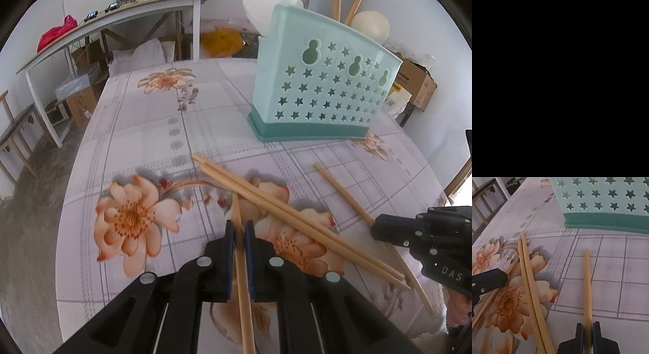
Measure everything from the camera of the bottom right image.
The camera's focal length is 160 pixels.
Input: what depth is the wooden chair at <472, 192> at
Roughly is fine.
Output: ~141 centimeters
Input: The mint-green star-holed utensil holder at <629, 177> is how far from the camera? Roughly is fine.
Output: ~13 centimeters
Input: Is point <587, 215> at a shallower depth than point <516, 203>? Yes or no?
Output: yes
